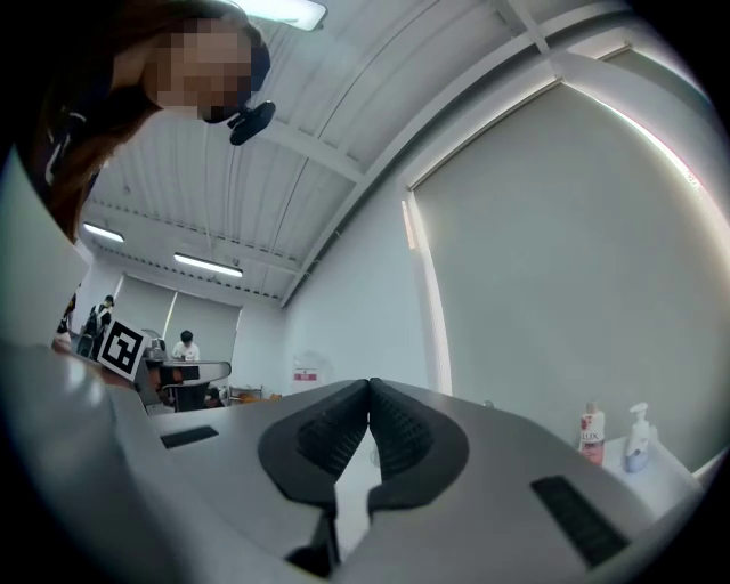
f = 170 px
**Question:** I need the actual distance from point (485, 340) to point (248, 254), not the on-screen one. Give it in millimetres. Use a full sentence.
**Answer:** The 3D distance between point (485, 340) and point (248, 254) comes to 3470 millimetres.

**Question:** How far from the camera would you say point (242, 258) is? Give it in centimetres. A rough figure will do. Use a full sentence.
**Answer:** Looking through the camera, point (242, 258) is about 269 centimetres away.

